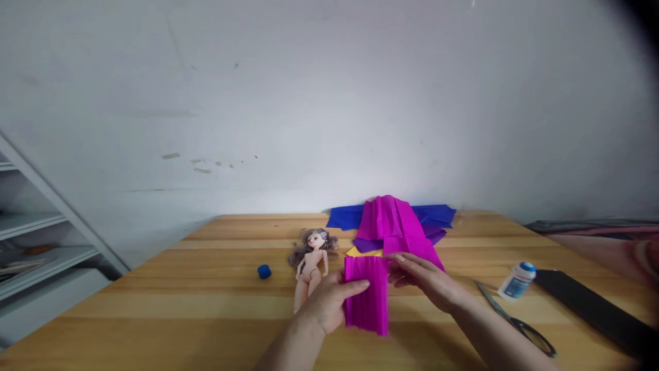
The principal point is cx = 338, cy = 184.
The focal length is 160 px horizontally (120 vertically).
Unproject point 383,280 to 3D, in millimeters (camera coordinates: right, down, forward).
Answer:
(76, 214, 273)

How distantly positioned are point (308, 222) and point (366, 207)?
0.833ft

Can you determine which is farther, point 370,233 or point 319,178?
point 319,178

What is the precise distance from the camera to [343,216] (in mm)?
672

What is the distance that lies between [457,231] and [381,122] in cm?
63.2

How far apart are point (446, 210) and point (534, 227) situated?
31.7 centimetres

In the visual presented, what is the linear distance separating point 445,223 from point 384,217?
0.749 ft

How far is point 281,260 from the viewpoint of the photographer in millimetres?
454

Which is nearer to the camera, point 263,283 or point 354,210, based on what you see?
point 263,283

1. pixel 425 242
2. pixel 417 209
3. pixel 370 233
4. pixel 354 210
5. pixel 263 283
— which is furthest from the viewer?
pixel 354 210

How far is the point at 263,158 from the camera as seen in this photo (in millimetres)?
633

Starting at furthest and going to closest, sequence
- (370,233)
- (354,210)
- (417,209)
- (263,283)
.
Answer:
(354,210)
(417,209)
(370,233)
(263,283)

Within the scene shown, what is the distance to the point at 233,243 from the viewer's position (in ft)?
1.745

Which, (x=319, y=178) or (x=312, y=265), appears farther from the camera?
(x=319, y=178)

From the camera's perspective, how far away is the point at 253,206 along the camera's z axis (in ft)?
2.394

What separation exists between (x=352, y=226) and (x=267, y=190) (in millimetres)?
405

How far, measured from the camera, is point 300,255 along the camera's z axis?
1.494 feet

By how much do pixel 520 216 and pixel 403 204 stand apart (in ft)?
2.567

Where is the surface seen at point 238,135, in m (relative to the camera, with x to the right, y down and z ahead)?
(-0.369, -0.237, 0.596)

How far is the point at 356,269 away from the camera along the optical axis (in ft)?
0.949

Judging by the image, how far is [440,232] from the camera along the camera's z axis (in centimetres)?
53.8

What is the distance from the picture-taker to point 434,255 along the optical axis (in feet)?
1.405

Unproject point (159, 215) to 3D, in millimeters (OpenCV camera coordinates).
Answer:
(-872, 198, 784)
